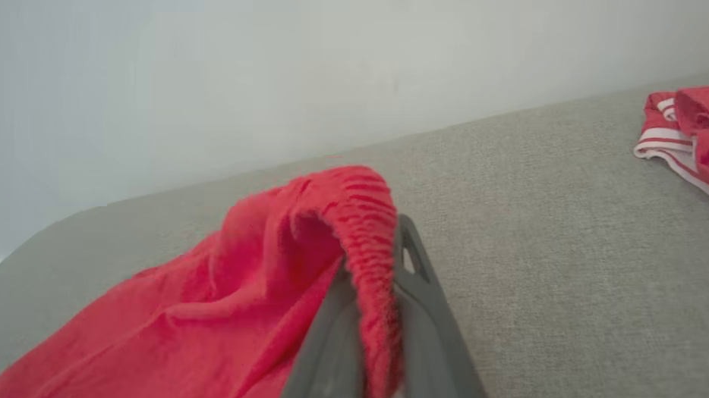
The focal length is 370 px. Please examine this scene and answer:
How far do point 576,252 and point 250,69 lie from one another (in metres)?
0.47

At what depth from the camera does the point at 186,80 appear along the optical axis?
1.843ft

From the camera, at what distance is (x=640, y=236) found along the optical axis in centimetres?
17.6

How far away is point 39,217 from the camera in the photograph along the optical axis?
83.2 cm

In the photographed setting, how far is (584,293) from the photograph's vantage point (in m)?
0.17

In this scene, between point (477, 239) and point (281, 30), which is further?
point (281, 30)

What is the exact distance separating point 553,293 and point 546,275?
1.2 centimetres

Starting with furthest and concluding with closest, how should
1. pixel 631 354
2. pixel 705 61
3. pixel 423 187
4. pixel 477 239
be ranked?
1. pixel 705 61
2. pixel 423 187
3. pixel 477 239
4. pixel 631 354

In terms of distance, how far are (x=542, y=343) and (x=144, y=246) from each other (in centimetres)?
38.8

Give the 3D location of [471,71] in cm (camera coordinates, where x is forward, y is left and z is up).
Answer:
(46.1, -14.8, 16.2)

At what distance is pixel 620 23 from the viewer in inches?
15.24

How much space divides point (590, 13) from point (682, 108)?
0.25 m

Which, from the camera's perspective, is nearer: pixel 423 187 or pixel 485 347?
pixel 485 347

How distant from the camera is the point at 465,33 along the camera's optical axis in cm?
43.6

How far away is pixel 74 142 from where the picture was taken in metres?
0.68

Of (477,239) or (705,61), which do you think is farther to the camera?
(705,61)

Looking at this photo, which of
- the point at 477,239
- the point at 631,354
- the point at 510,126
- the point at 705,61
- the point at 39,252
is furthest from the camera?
the point at 39,252

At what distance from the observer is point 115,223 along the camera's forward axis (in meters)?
0.50

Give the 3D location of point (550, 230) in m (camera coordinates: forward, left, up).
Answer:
(0.202, -0.114, -0.018)

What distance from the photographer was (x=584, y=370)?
0.461ft

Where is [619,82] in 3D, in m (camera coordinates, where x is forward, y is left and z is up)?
(0.424, -0.326, 0.146)

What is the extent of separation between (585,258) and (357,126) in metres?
0.41

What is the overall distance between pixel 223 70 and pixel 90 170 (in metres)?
0.36
